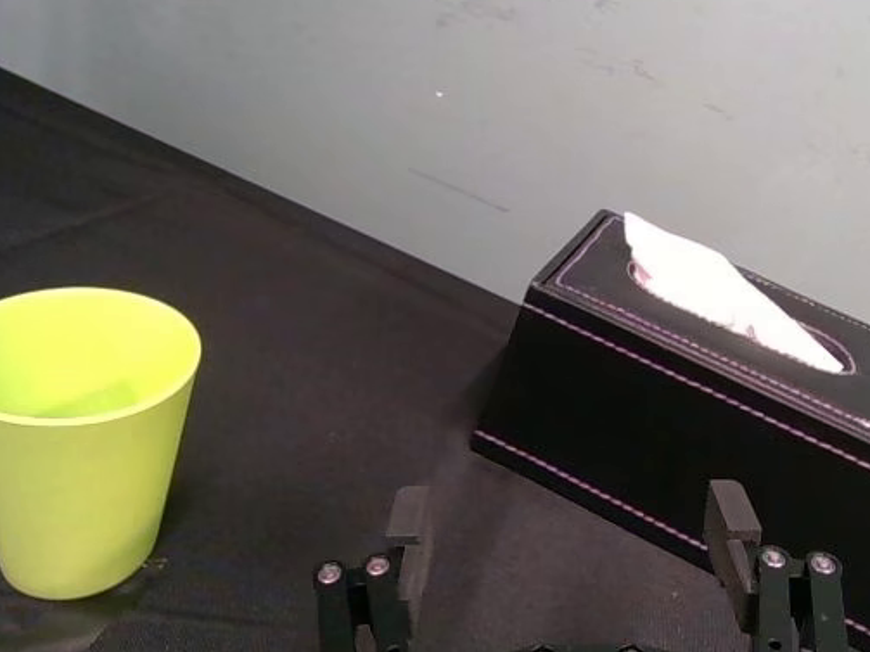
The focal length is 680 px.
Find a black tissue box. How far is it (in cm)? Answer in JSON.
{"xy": [742, 417], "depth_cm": 27.3}
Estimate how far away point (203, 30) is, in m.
0.77
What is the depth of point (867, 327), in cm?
35.9
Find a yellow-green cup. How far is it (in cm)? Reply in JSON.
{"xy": [76, 434], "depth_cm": 17.0}
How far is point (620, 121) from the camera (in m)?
0.65
